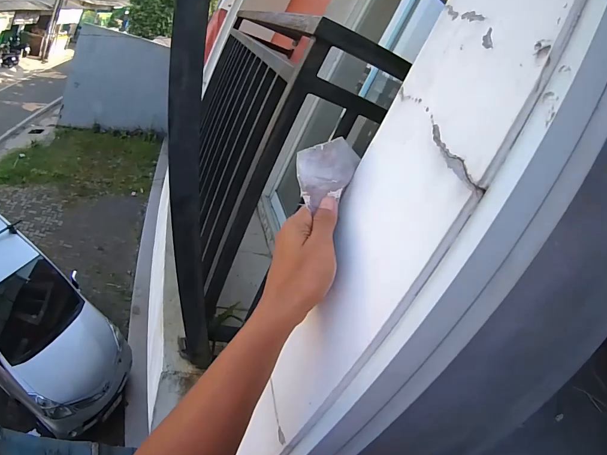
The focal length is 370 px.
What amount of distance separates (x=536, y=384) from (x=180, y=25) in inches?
33.46

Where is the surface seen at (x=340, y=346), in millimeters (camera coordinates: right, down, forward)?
(34, 114, 341)

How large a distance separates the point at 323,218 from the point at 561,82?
0.814 ft

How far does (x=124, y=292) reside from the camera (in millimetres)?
6266

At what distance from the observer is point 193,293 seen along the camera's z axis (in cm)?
79.8

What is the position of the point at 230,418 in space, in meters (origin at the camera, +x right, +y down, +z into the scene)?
(-0.066, 0.166, 0.288)

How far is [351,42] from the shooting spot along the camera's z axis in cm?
61.7

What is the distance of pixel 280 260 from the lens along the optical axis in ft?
1.11

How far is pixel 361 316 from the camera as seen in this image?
0.32 metres

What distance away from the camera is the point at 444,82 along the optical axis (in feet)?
0.94

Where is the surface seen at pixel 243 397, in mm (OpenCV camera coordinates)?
(-54, 149, 297)

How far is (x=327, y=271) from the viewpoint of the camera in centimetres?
33.0

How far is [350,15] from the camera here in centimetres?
162.1

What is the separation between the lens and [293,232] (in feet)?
1.14
